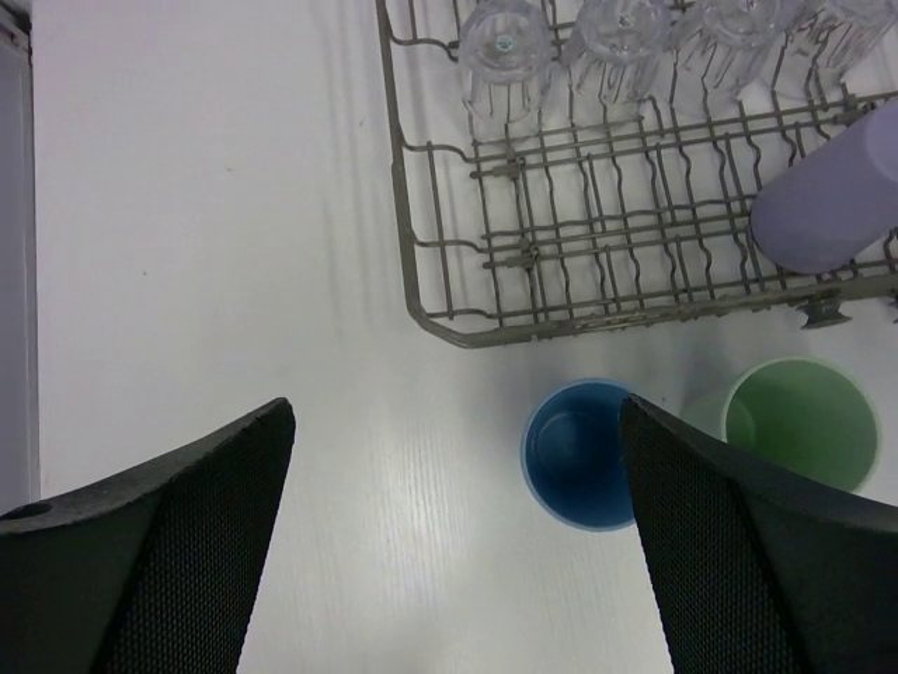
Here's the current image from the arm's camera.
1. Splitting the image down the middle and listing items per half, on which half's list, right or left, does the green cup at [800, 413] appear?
right
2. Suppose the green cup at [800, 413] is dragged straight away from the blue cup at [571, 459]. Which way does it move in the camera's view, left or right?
right
